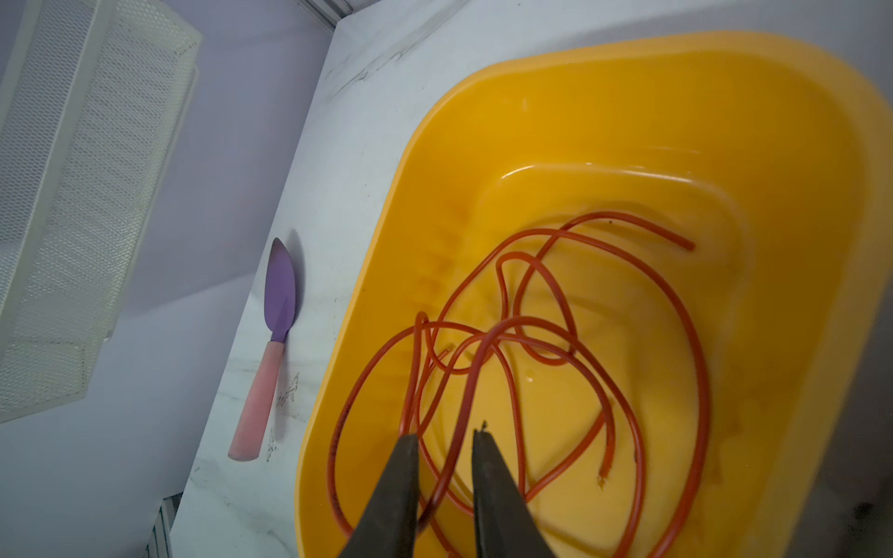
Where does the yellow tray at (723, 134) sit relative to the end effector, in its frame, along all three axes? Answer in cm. right by 10 cm / up by 8 cm / forward by 5 cm
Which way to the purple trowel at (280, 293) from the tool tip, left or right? left
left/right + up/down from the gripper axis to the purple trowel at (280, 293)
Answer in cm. left by 18 cm / down by 9 cm
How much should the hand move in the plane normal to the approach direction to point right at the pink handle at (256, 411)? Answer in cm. left by 17 cm / down by 16 cm
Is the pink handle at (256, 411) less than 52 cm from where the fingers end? yes
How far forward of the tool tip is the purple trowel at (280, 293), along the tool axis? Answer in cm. about 24 cm
